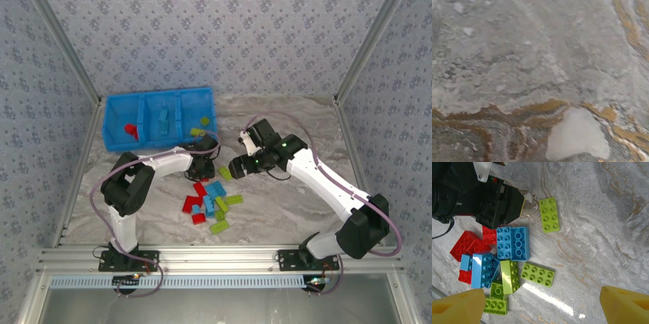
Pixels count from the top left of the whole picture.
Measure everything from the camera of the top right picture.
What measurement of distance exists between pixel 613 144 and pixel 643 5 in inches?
1.76

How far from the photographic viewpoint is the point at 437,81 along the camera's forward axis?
0.274 ft

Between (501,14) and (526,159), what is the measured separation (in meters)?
0.045

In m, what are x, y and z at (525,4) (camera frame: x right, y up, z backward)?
(-0.004, 0.022, -0.087)

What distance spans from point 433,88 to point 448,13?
22 mm

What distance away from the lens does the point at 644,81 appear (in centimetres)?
10.0

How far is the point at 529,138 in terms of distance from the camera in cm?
9.3

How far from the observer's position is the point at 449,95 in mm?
85

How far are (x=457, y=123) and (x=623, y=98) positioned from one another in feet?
0.174

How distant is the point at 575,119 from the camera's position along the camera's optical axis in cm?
9.6

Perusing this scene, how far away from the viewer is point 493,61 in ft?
0.284

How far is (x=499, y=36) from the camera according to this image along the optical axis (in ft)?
0.283

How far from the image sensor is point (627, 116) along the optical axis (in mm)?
100

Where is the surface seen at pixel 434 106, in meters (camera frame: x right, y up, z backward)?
(-0.031, -0.008, -0.084)

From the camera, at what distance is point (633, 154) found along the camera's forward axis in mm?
103

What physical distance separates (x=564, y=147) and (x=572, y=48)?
0.031 m

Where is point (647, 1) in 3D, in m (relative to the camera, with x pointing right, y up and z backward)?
(0.032, 0.024, -0.096)

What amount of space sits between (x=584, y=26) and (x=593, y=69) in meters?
0.013
